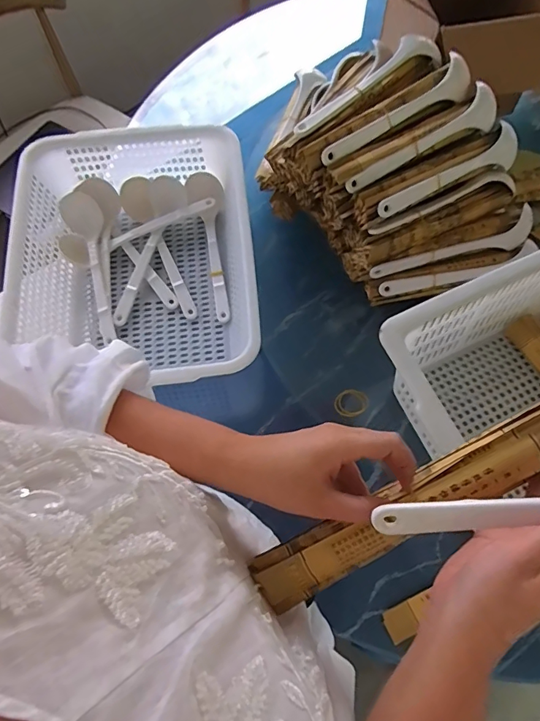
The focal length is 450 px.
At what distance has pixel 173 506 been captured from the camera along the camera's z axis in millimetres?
279

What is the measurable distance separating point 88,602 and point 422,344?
50.9 cm

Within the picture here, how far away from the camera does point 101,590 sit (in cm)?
21.3

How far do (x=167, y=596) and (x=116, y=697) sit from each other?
0.056 m

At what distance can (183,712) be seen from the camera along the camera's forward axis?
0.193 metres

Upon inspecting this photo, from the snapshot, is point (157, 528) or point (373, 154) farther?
point (373, 154)

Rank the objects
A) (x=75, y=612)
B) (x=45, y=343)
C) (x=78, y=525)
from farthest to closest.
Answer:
(x=45, y=343) > (x=78, y=525) > (x=75, y=612)

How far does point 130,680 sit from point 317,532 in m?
0.177

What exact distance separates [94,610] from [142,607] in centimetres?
2.4

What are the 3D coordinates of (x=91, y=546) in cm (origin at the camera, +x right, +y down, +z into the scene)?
(-8.8, 9.2, 22.1)

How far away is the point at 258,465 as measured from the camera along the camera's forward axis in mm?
325

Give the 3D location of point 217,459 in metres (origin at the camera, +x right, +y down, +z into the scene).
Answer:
(-0.038, 0.073, 0.330)

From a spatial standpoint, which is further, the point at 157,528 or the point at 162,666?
the point at 157,528

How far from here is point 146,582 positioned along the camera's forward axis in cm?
23.3

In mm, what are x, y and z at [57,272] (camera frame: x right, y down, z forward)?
(-347, -144, 758)

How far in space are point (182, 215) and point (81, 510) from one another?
0.669 meters

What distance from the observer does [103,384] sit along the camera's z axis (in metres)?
0.356

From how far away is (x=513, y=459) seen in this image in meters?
0.316

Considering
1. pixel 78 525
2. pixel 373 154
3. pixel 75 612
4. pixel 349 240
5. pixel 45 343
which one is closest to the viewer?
pixel 75 612

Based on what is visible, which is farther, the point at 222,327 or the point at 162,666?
the point at 222,327

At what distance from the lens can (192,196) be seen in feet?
2.663

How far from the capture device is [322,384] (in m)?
0.742

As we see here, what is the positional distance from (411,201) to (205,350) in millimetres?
381
